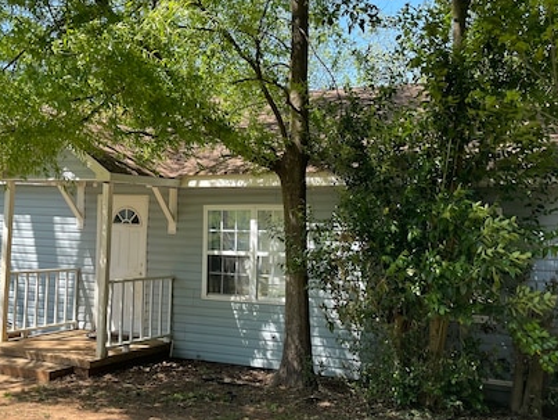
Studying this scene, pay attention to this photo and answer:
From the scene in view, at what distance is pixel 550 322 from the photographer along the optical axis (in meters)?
6.88

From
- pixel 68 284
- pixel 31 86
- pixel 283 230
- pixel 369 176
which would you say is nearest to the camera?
pixel 31 86

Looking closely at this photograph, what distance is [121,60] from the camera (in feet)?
19.5

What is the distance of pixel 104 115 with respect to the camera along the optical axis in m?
7.94

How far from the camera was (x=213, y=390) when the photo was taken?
8028mm

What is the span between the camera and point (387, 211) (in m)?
6.79

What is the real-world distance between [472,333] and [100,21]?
5.27 metres

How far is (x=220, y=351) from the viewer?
960 centimetres

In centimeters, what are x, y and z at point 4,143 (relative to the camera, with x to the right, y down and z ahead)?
(-282, -68, 653)

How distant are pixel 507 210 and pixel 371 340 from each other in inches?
88.0

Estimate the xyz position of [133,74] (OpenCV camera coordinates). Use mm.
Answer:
(-1366, -1269, 6045)

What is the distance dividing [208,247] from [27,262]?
3565mm

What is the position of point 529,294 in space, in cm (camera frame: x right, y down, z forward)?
(233, 79, 608)

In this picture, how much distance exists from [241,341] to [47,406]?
3.20m

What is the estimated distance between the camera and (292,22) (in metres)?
8.04

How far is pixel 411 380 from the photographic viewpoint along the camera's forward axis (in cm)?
705

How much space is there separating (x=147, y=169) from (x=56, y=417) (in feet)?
12.5

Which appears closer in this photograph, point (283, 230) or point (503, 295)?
point (503, 295)

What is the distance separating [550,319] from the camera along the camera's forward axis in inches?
270

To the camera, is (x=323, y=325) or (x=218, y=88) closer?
(x=218, y=88)

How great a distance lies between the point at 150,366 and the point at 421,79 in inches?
213

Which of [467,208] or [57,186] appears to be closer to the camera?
[467,208]

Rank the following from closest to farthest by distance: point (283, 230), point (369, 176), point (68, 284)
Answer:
point (369, 176) → point (283, 230) → point (68, 284)
